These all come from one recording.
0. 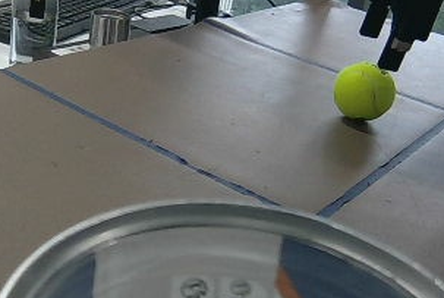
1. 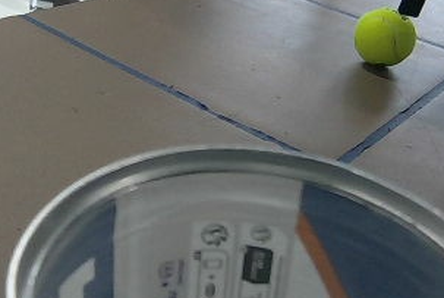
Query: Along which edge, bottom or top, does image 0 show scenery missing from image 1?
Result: Top
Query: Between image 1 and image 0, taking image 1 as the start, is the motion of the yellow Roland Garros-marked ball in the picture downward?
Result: Yes
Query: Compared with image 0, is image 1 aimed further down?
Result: Yes
